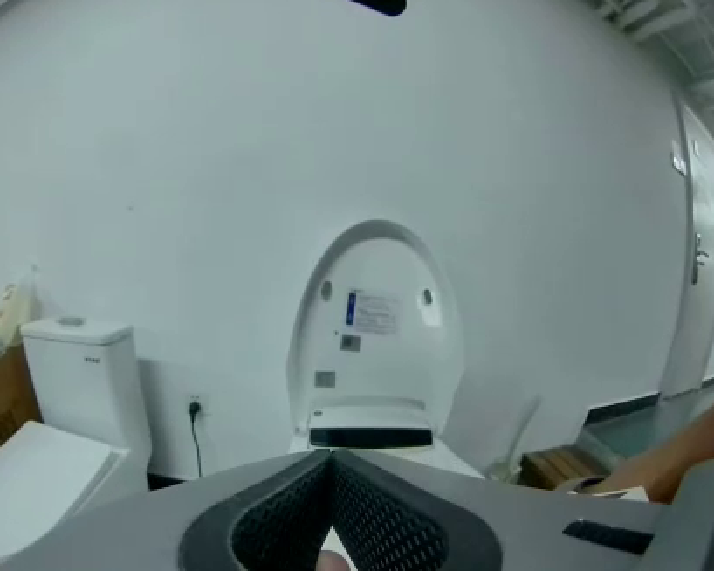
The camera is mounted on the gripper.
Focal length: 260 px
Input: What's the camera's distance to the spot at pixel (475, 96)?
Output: Around 776 mm.
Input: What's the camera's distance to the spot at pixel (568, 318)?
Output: Around 895 mm.
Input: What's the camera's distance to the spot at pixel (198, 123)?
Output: Around 583 mm.
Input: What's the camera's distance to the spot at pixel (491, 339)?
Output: Around 782 mm.
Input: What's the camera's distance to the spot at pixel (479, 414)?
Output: Around 782 mm.
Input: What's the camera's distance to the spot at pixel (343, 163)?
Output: Around 692 mm.
